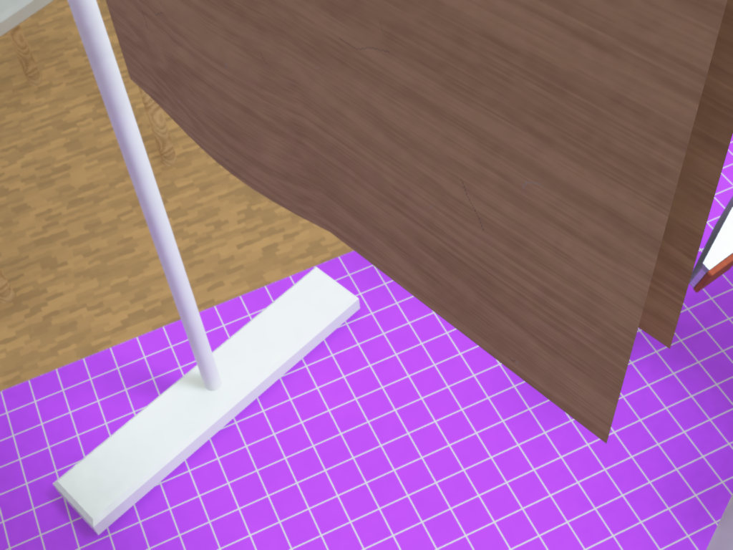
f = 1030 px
Q1. How far does the point at (178, 413) lie from the point of view of this shot (centimeters)? Answer in JSON.
A1. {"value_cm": 46.2}

Q2. How far does the point at (74, 377) lie from the point of view of this shot (centimeters)? Answer in JSON.
A2. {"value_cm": 49.2}

Q3. How far does the point at (542, 38) lie from the point of view of this shot (centimeters)? Answer in JSON.
A3. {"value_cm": 15.8}

Q4. How far does the point at (511, 66) lie from the point of view of this shot (centimeters)? Answer in JSON.
A4. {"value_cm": 16.7}

Q5. How far does the point at (218, 205) lie from the point of view of this shot (centimeters)? Answer in JSON.
A5. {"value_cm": 179.0}

Q6. How far does the point at (686, 169) lie from the point of view of this shot (centimeters)? Answer in JSON.
A6. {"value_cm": 17.5}

Q7. What distance separates the point at (596, 354) from the camera (centimeters)? Answer in JSON.
A7. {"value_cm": 19.7}

